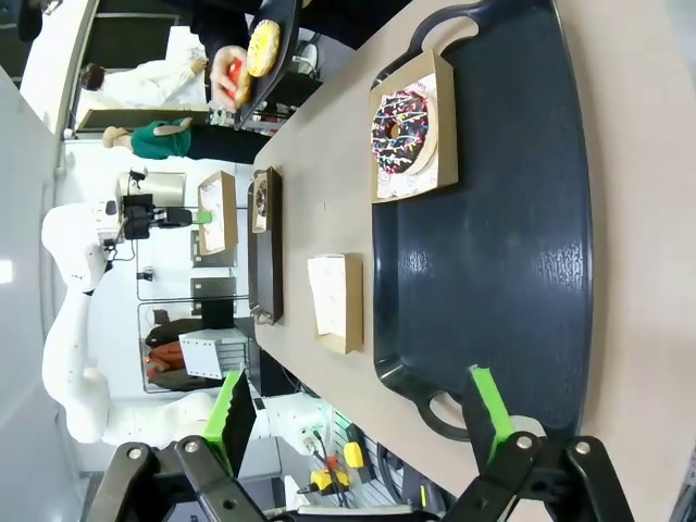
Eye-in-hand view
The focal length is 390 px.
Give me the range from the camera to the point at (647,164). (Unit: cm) I'd say 20cm.
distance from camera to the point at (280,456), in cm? 428cm or so.
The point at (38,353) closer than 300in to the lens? yes
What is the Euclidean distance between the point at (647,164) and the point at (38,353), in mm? About 4310mm, straight-line.
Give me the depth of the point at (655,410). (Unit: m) 0.20m or so.
